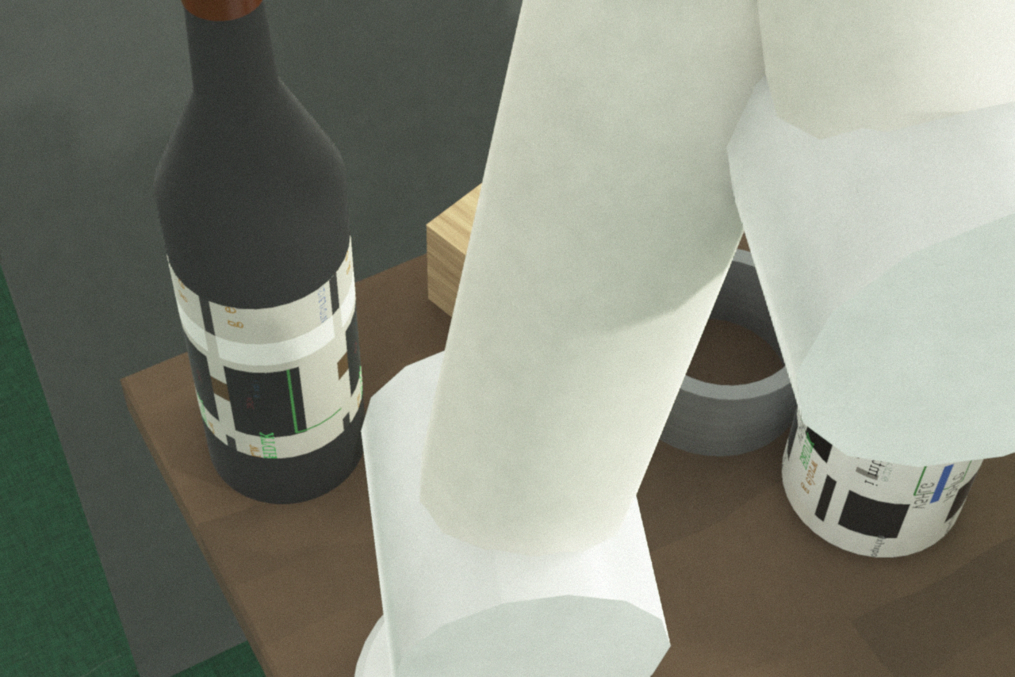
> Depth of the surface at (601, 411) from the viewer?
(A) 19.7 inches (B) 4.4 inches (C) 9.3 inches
A
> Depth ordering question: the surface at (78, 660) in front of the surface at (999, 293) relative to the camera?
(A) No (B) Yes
A
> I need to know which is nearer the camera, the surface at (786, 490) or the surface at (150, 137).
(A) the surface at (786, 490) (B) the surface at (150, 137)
A
